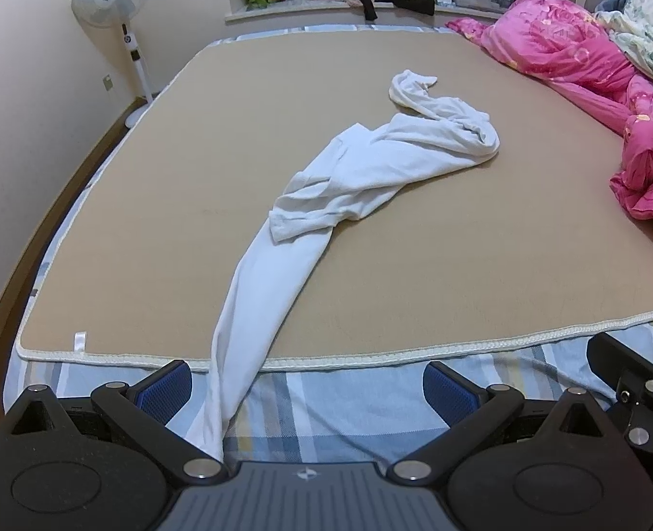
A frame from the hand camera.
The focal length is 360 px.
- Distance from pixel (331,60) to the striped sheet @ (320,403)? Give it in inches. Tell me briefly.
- Roughly 42.4 inches in a straight line.
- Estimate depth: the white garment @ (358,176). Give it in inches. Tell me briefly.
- Somewhere near 22.0 inches.
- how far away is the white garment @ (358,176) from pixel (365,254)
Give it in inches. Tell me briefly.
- About 5.5 inches.
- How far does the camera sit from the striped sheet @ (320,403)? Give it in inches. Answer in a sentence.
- I'd estimate 14.0 inches.
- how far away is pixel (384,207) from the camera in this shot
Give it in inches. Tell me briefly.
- Roughly 22.2 inches from the viewpoint.
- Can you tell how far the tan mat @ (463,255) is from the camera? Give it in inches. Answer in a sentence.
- The camera is 19.3 inches from the tan mat @ (463,255).
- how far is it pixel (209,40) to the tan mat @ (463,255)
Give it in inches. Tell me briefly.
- Around 83.6 inches.
